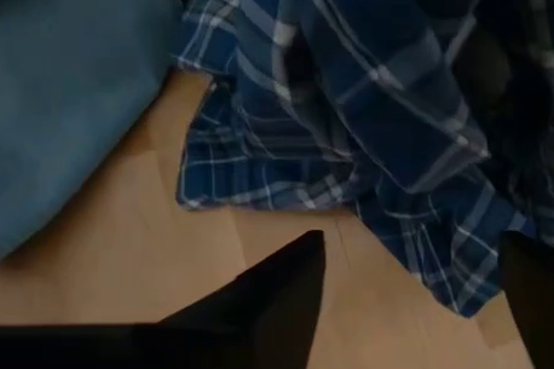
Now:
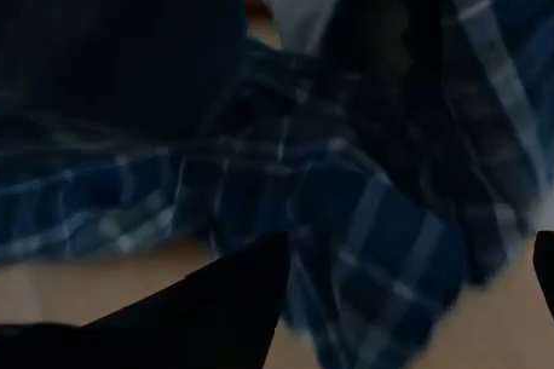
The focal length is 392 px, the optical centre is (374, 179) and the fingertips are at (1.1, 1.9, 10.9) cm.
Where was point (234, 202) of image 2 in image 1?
[386, 189]
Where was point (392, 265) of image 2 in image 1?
[491, 239]
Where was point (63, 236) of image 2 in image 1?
[266, 195]
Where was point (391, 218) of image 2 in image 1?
[490, 214]
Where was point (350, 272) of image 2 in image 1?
[464, 240]
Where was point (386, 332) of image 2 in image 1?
[482, 276]
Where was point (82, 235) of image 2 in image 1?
[282, 196]
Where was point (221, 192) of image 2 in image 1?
[381, 182]
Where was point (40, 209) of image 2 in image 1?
[250, 177]
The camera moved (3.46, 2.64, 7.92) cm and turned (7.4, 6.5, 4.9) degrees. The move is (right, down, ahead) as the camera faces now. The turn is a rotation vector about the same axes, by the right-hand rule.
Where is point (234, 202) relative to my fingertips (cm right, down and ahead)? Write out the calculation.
In image 1: (386, 189)
Lens distortion: small
With the camera's turn undone = (386, 189) rotated by (-7.4, -6.5, -4.9) degrees = (344, 241)
Disparity in x = 344 - 234 = 110 px
Pixels from centre = 344 - 374 = -30 px
Depth = (focal length * move right - pixels from centre * move ahead) / disparity = (392 * 3.46 - (-30) * 7.92) / 110 = (1356.32 - (-237.6)) / 110 = 1593.92 / 110 = 14.5 cm
Right of the camera = (x - centre x) * depth / focal length = (234 - 374) * 14.5 / 392 = -5.2 cm
Down from the camera = (y - centre y) * depth / focal length = (202 - 179) * 14.5 / 392 = 0.9 cm
From the fingertips = (right, down, depth) - fingertips = (-5.2, 0.9, 14.5) - (1.1, 1.9, 10.9) = (-6.3, -1.0, 3.6) cm
Is that point where the fingertips would close? no
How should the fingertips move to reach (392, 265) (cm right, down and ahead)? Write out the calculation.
In image 1: (491, 239)
Lens distortion: small
With the camera's turn undone = (491, 239) rotated by (-7.4, -6.5, -4.9) degrees = (453, 281)
Disparity in x = 453 - 392 = 61 px
Pixels from centre = 453 - 374 = 79 px
Depth = (focal length * move right - pixels from centre * move ahead) / disparity = (392 * 3.46 - 79 * 7.92) / 61 = (1356.32 - 625.68) / 61 = 730.64 / 61 = 12.0 cm
Right of the camera = (x - centre x) * depth / focal length = (392 - 374) * 12.0 / 392 = 0.6 cm
Down from the camera = (y - centre y) * depth / focal length = (265 - 179) * 12.0 / 392 = 2.6 cm
From the fingertips = (right, down, depth) - fingertips = (0.6, 2.6, 12.0) - (1.1, 1.9, 10.9) = (-0.5, 0.7, 1.1) cm
Is that point where the fingertips would close? maybe
